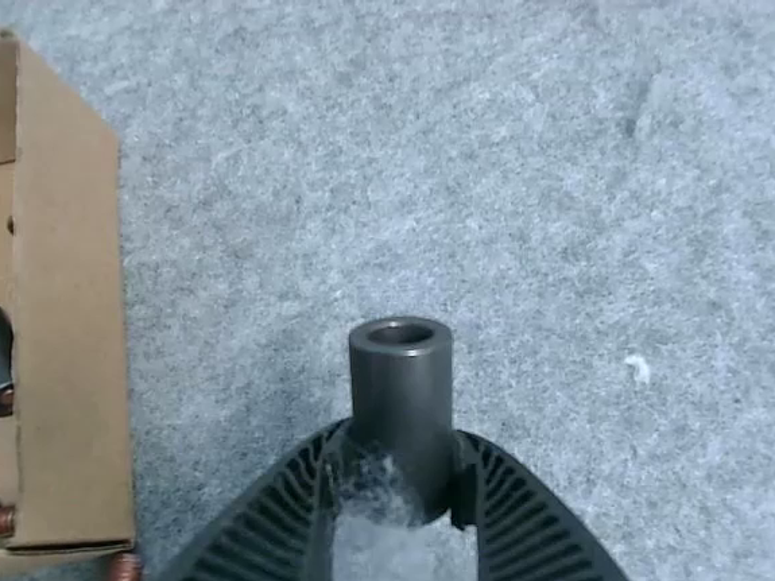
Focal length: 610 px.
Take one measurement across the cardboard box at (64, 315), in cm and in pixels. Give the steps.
Real size ≈ 14.2 cm
Edge pixels: (64, 84), (64, 560)
Size in the image = 560 - 84 = 476 px
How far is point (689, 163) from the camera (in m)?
0.197
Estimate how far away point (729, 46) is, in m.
0.208
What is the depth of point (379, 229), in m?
0.202
